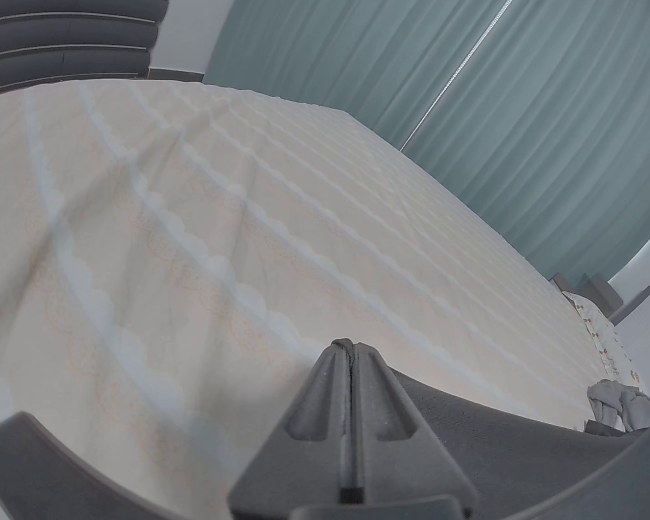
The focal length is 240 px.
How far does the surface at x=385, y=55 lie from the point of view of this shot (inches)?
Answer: It's 37.7 in away.
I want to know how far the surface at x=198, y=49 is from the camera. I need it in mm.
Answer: It's about 1297 mm away.
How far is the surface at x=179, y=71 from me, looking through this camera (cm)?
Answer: About 138.0 cm.
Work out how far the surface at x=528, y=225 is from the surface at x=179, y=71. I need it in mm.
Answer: I'd say 2746 mm.
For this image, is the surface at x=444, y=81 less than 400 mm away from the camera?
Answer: no
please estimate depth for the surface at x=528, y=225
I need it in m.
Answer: The camera is 1.073 m from the surface at x=528, y=225.
